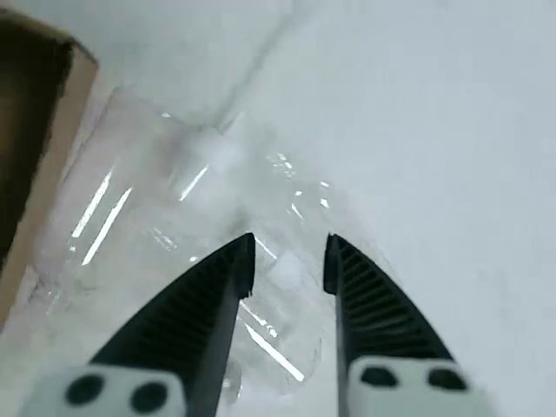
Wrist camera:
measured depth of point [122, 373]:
7.7 cm
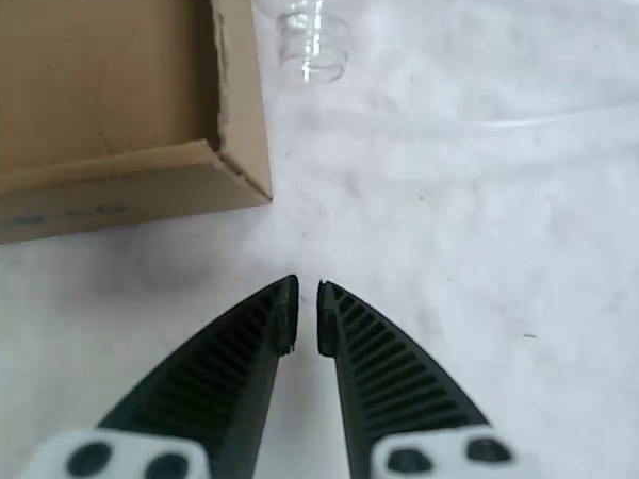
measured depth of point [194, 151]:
10.2 cm
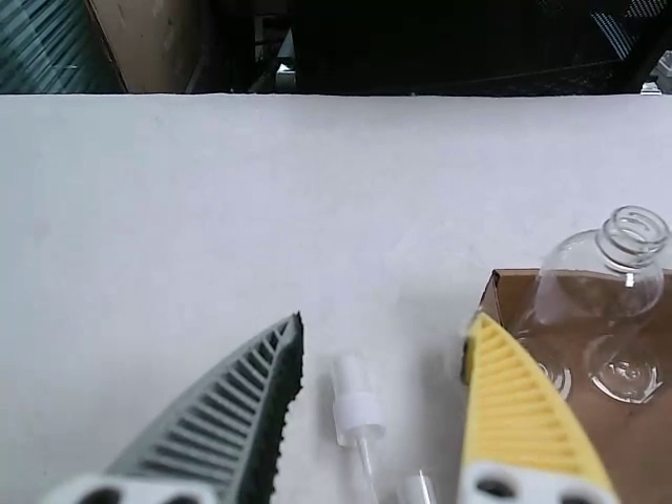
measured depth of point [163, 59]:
83.6 cm
